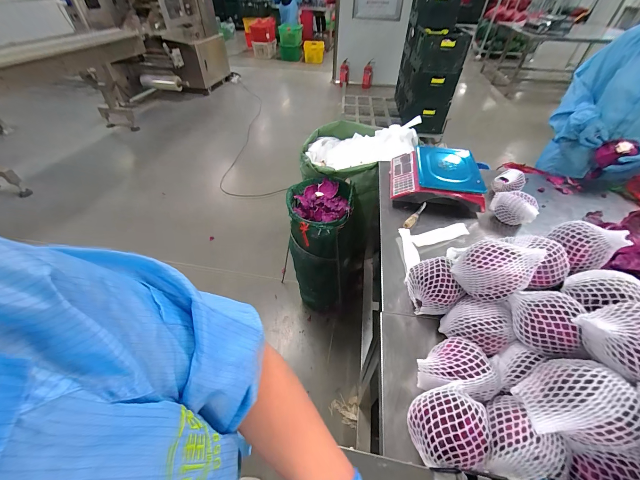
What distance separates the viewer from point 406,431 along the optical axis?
527 mm

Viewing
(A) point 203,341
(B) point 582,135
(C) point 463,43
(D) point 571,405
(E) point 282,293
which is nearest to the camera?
(A) point 203,341

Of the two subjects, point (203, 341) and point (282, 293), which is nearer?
point (203, 341)

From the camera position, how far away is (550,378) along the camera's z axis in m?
0.430

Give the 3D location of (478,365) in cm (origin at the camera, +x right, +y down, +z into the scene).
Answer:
(29.1, 23.0, 49.2)

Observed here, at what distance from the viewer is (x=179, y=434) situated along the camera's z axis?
0.193m

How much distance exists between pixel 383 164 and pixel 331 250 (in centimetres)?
46.4

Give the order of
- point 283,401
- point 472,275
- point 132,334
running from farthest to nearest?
point 472,275, point 283,401, point 132,334

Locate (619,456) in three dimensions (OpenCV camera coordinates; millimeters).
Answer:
(442, 320, 397)

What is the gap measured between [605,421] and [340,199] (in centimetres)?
106.1

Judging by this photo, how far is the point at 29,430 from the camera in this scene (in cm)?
12.9

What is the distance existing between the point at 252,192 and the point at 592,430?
7.486 feet

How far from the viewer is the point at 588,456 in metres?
0.411

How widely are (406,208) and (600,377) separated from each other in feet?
2.264

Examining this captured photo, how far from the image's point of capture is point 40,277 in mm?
151

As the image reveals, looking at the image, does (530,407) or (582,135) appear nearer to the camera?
(530,407)

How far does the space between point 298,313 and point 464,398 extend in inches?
44.70

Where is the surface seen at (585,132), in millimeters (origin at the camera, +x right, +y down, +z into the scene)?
(1115, -452, 1128)

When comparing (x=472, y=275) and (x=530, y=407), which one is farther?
(x=472, y=275)

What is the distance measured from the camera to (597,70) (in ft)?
3.711

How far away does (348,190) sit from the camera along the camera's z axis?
1.314m

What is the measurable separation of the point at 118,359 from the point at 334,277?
45.88 inches

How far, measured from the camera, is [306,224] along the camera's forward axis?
1066 millimetres
